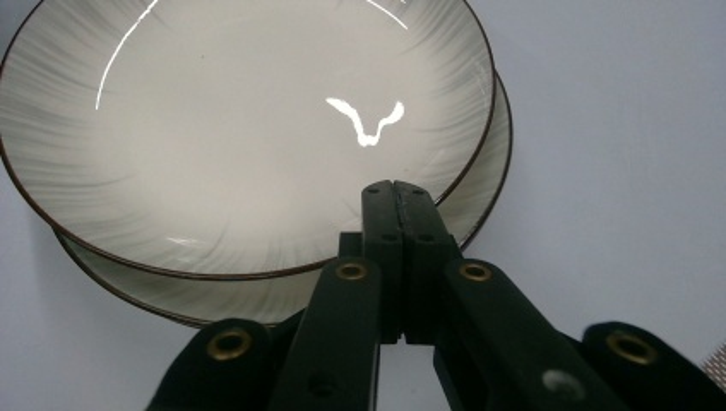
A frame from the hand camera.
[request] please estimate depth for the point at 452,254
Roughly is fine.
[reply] 8 centimeters
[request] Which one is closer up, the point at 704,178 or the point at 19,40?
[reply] the point at 19,40
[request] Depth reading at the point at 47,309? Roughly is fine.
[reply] 14 centimeters
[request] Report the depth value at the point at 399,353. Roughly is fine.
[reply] 13 centimeters
